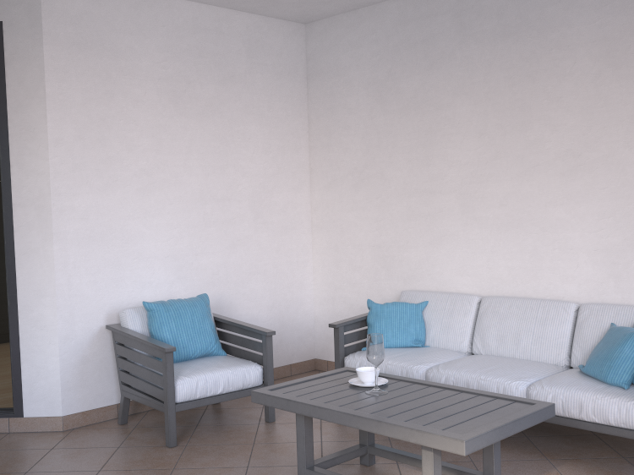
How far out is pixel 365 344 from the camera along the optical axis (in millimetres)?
5260

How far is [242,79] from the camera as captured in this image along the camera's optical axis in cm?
578

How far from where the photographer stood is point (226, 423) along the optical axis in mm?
4824

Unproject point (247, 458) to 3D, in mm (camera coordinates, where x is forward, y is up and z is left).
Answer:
(4136, -1228, 388)

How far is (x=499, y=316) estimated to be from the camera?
4801 millimetres

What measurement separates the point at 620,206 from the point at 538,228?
548 mm

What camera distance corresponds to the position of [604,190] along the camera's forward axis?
14.9 feet

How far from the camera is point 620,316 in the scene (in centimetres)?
428

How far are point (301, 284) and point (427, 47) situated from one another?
2142 millimetres

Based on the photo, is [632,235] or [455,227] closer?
[632,235]

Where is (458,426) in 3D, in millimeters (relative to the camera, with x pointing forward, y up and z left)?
(3063, -771, -578)

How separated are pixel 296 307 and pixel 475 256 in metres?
1.67

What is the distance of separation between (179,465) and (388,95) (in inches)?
122

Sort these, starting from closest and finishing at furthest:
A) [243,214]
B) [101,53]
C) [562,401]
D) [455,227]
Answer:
[562,401]
[101,53]
[455,227]
[243,214]

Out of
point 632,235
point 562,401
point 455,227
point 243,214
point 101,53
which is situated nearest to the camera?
point 562,401

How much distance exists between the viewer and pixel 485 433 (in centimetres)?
295

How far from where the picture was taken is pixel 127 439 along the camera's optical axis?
14.9 feet

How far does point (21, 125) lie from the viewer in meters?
4.66

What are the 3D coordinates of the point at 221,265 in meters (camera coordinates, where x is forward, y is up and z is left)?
(5.64, -0.21, 0.72)

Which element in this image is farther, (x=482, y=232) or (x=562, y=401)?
(x=482, y=232)

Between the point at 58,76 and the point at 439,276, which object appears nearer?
the point at 58,76

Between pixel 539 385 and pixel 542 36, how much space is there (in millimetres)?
2198

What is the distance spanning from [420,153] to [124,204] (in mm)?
2135
